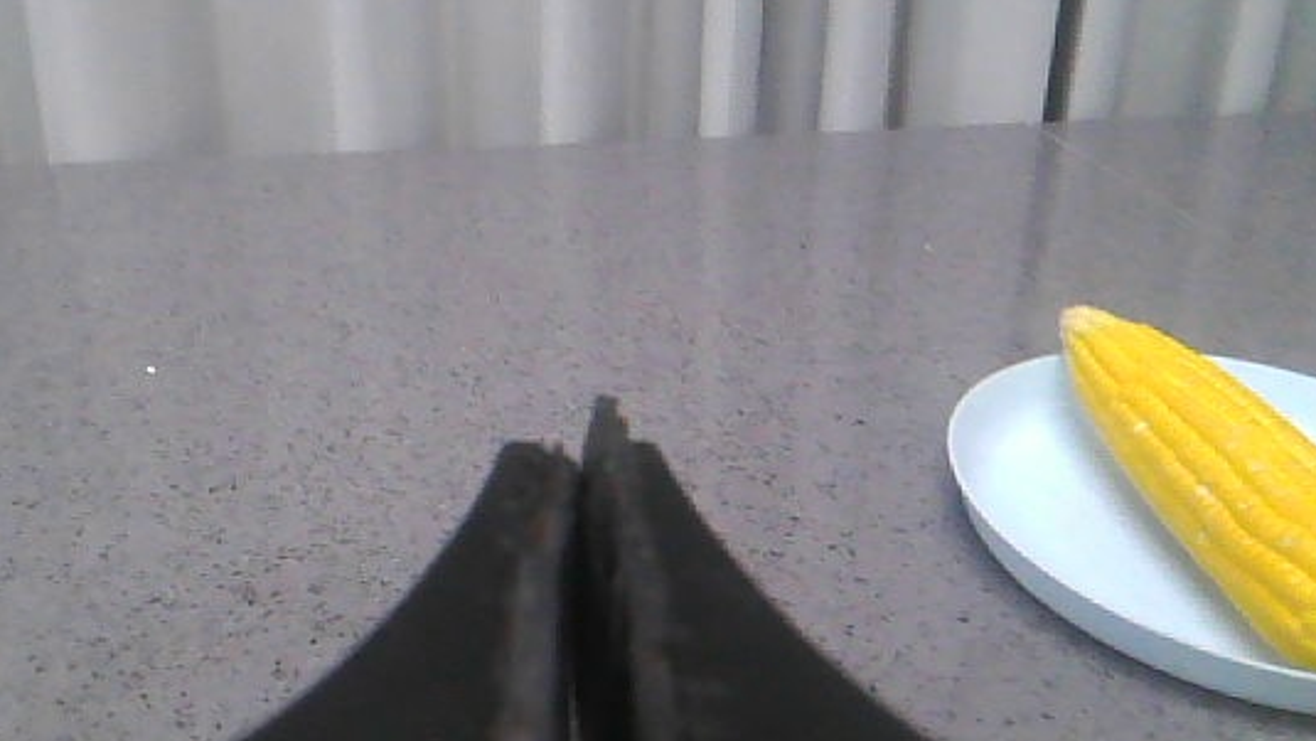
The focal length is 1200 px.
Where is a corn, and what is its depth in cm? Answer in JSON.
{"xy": [1253, 498], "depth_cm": 34.3}
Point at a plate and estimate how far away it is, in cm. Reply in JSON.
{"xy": [1056, 510], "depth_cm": 40.1}
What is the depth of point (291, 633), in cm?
35.2
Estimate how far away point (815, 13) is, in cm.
81.7
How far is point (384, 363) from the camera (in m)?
0.507
